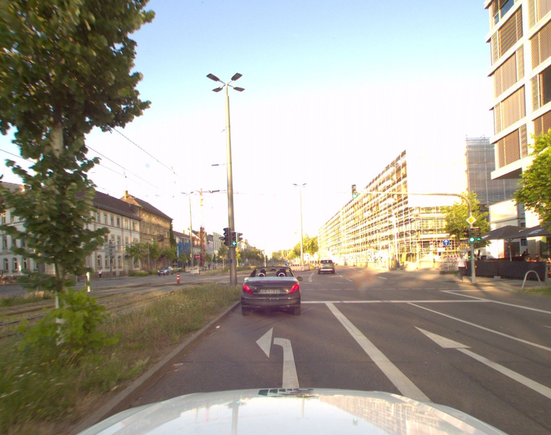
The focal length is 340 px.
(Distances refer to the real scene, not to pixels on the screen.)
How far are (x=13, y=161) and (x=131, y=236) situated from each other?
71.5 metres

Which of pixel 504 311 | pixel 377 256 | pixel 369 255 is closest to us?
pixel 504 311

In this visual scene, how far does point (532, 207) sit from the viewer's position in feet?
47.6

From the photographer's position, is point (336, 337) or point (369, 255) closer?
point (336, 337)

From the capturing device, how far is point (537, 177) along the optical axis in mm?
13313

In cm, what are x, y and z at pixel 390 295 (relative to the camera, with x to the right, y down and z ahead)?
(478, 324, 1367)

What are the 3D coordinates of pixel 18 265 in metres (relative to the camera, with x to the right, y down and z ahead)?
(-39.92, 7.60, 52.60)

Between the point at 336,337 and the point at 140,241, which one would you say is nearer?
the point at 336,337

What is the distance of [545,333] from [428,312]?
305cm

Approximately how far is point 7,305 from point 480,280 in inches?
965

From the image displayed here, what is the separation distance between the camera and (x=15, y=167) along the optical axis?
4505mm

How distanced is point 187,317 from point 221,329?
1028 mm

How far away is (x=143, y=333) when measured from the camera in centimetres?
593

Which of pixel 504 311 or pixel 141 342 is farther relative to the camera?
pixel 504 311

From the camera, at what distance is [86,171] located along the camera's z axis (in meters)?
4.92

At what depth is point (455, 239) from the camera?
101 ft

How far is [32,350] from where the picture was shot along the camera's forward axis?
4.32 m

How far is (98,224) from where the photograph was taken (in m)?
4.62

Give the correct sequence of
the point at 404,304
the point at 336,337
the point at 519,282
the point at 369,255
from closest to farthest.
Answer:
the point at 336,337 → the point at 404,304 → the point at 519,282 → the point at 369,255

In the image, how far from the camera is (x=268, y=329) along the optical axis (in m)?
7.14

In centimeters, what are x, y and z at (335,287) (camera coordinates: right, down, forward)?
(332, 385, 1826)

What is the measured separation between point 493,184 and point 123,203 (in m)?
72.5

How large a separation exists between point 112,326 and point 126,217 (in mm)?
68885
